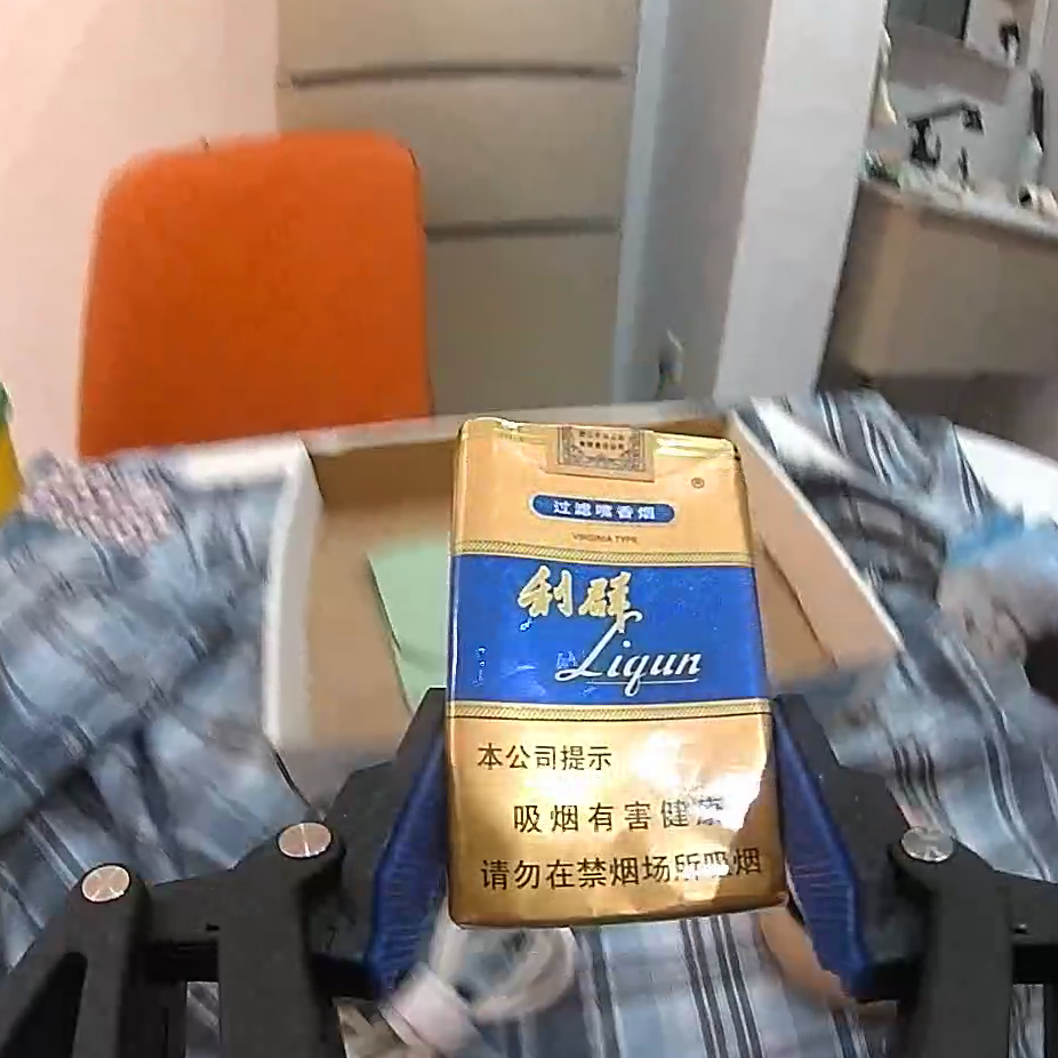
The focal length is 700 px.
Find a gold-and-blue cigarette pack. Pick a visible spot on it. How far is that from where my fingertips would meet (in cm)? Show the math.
Where the fingertips would meet: pixel (607, 709), depth ≈ 13.1 cm
Gold-and-blue cigarette pack: pixel (609, 667), depth ≈ 10.5 cm
Forward = object depth - fingertip depth = 10.5 - 13.1 = -2.6 cm
Right of the fingertips ≈ 0.0 cm
Down from the fingertips ≈ -1.3 cm
Distance = sqrt(forward^2 + right^2 + down^2) = sqrt((-2.6)^2 + 0.0^2 + (-1.3)^2) = 2.9 cm
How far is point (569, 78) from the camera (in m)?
0.851
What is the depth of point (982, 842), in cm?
22.8
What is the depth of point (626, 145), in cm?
94.1
